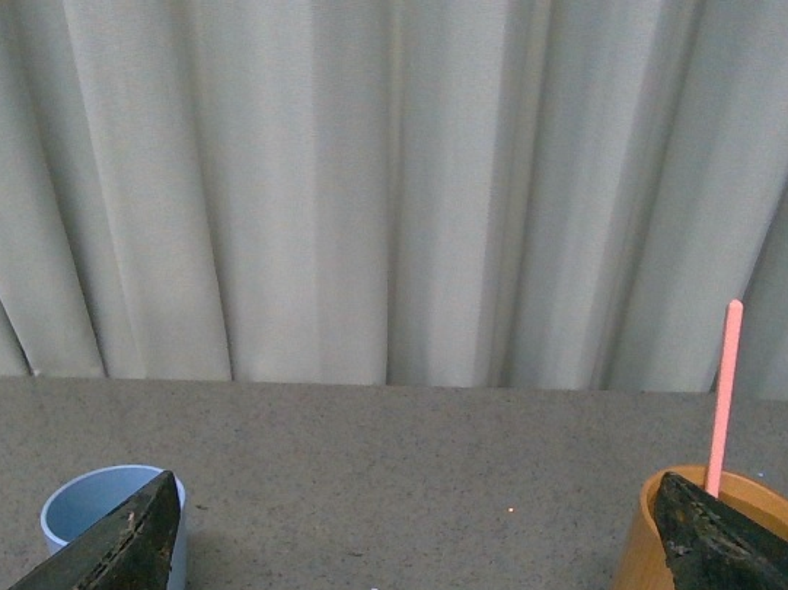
* **left or right from the gripper to the pink chopstick:** right
* **forward gap from the jaw tips along the tool axis to the pink chopstick:** 8.3 in
